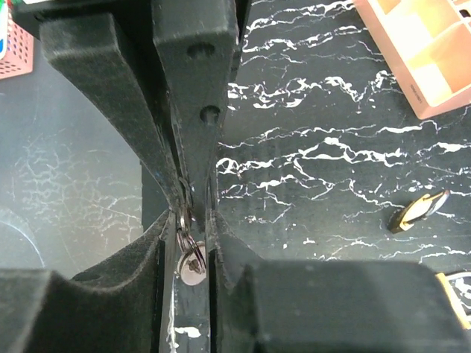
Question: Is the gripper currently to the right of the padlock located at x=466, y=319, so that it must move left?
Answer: No

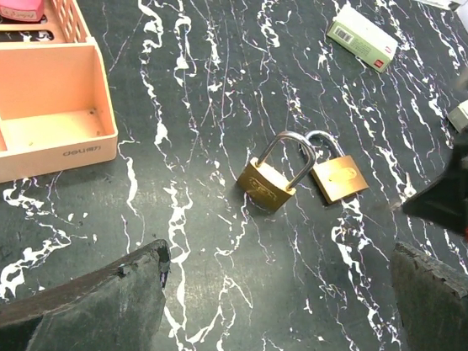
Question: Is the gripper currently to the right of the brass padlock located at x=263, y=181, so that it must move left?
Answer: Yes

